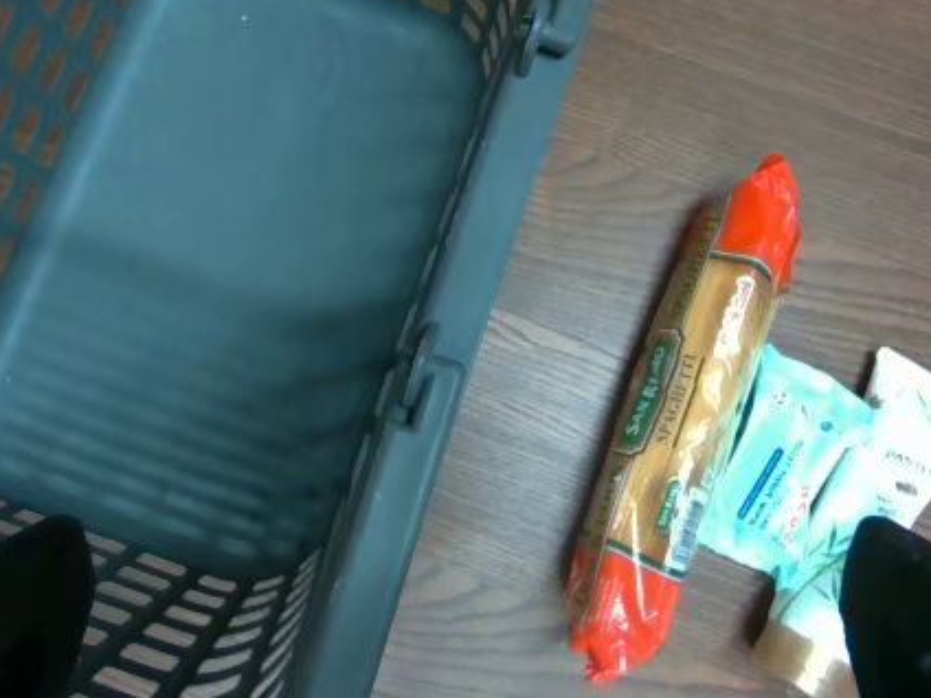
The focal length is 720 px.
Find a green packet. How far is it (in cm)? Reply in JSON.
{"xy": [806, 420], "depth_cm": 42.4}
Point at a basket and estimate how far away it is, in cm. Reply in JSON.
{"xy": [152, 134], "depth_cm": 44.3}
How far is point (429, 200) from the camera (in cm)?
44.3
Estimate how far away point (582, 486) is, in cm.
44.5
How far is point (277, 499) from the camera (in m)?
0.41
